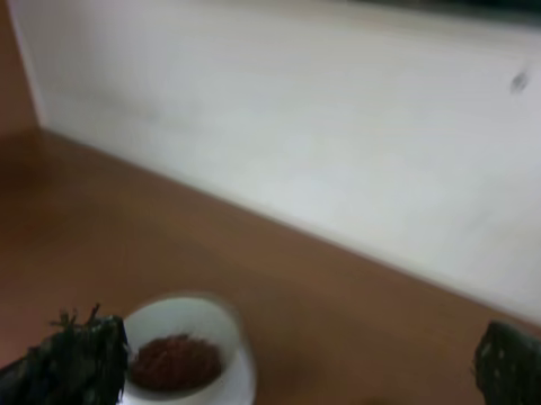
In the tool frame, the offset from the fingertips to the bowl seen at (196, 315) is 0.124 meters left, 0.208 meters down and 0.239 meters forward.
